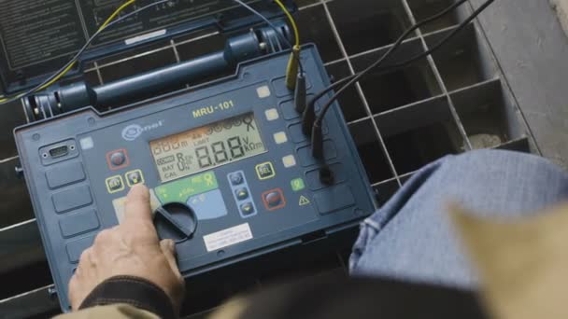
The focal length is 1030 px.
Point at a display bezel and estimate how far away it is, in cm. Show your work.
Pixel: (214, 165)
Edge pixels: (152, 162), (262, 131)
Size in the image = √((262 − 152)² + (162 − 131)²) = 114 px
Physical size ≈ 10.4 cm
Distance = focal length × physical size ÷ size in the image = 1030 × 10.4 ÷ 114 = 94.0 cm
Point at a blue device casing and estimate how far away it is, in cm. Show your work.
Pixel: (216, 201)
Edge pixels: (28, 185), (356, 157)
Size in the image = √((356 − 28)² + (185 − 157)²) = 329 px
Physical size ≈ 30.1 cm
Distance = focal length × physical size ÷ size in the image = 1030 × 30.1 ÷ 329 = 94.2 cm
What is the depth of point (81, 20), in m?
0.971
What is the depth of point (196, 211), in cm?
92.3
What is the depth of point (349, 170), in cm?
93.6
